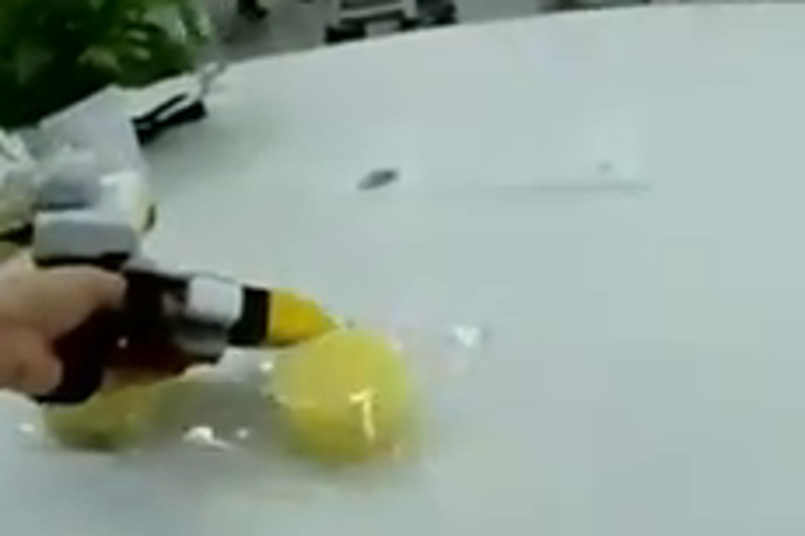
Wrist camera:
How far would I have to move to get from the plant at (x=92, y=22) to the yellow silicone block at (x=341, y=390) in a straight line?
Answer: Roughly 685 millimetres.
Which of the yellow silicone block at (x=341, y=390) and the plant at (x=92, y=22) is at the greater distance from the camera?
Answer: The plant.
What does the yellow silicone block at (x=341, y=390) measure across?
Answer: Roughly 72 millimetres.
